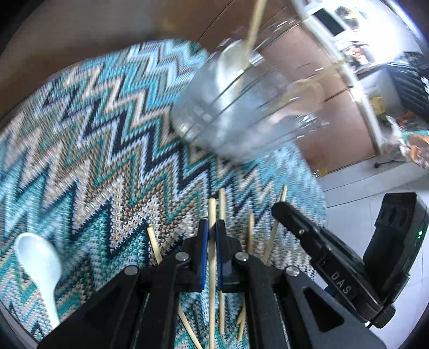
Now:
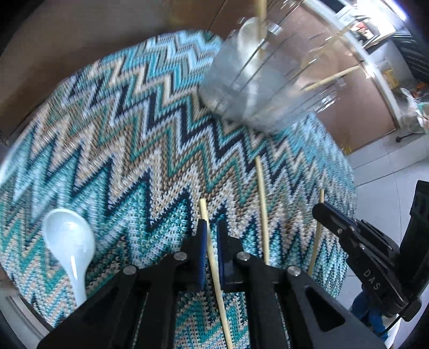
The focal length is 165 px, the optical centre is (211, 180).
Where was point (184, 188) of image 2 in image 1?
[144, 219]
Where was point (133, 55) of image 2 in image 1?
[112, 64]
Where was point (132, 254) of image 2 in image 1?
[94, 277]
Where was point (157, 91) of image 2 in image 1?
[128, 110]
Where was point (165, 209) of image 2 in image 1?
[124, 239]
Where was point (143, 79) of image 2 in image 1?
[116, 94]
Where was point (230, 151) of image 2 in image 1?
[194, 182]
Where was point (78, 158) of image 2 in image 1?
[45, 178]
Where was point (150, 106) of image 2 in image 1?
[118, 127]
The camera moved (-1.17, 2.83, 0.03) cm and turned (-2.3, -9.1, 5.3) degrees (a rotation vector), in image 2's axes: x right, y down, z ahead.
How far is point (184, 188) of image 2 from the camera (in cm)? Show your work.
Match in image 1: (144, 219)
Lens distortion: too large to triangulate
Depth: about 15.4 cm
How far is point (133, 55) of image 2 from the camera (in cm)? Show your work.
Match in image 1: (112, 64)
Lens distortion: too large to triangulate
Depth: about 17.0 cm
